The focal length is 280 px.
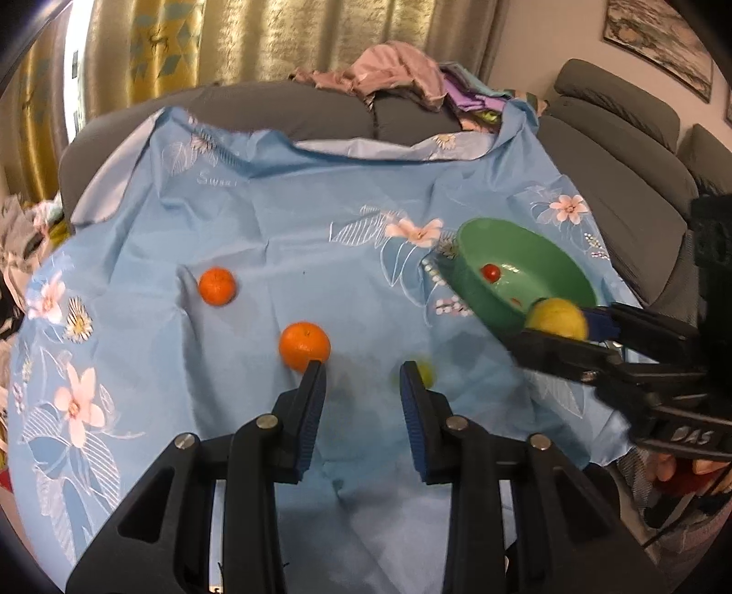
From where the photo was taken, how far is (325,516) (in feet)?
0.46

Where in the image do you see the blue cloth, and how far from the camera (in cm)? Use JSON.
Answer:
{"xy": [297, 219], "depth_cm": 39.7}

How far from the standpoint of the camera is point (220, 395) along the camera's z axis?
0.701 ft

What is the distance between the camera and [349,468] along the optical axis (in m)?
0.18

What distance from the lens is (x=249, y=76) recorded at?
675mm

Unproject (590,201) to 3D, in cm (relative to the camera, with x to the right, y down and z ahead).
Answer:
(66.1, -28.7, 59.5)

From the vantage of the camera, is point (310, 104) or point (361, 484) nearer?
point (361, 484)

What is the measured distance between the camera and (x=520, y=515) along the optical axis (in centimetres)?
5.0

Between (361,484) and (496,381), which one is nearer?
(361,484)

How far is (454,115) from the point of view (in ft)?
2.17

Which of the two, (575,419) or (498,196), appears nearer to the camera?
(575,419)

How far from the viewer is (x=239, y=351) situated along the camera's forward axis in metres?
0.25

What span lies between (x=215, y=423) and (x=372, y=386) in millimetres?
143

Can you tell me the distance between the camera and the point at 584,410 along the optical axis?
0.24 metres

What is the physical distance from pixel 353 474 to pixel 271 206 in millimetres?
403

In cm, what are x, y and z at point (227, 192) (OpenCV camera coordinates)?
(-24.2, -18.4, 42.0)

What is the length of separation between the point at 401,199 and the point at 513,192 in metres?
0.41

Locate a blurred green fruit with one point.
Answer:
[424,373]
